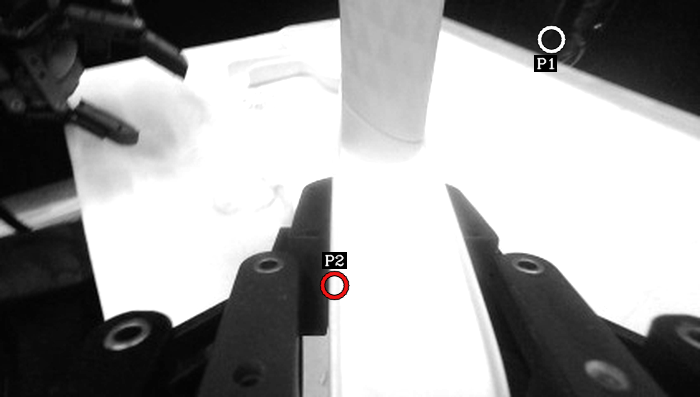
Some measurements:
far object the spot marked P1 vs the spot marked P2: the spot marked P1
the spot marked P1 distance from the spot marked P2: 194.0 cm
